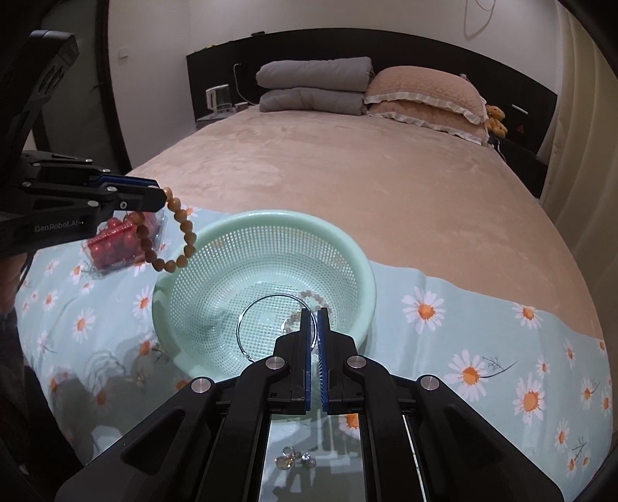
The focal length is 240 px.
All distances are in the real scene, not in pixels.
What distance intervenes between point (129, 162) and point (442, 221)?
207.4 centimetres

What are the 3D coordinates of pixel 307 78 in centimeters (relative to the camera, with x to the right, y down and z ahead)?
(-0.8, -92.7, 103.7)

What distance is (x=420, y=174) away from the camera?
21.10 inches

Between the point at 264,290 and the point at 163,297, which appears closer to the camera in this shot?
the point at 163,297

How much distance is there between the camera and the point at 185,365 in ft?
0.476

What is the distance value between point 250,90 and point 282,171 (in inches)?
61.81

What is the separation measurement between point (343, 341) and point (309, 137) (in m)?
0.765

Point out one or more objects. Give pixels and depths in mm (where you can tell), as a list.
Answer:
- pale bead bracelet (311, 296)
- brown bead bracelet (170, 265)
- thin silver hoop (247, 321)
- mint green mesh basket (182, 247)
- daisy cloth (503, 348): 202 mm

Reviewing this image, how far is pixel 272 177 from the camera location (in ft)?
1.662

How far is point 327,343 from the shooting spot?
0.092 m

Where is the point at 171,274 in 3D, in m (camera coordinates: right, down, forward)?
(-0.140, 0.023, 0.213)

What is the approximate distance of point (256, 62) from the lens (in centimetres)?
138.3

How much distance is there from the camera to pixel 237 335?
0.806ft

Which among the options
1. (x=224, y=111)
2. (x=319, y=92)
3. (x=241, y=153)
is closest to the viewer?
(x=241, y=153)

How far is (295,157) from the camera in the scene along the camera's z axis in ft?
1.952

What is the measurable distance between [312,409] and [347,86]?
4.360 ft

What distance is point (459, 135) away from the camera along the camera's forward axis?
92.9cm

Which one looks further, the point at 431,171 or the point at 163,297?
the point at 431,171
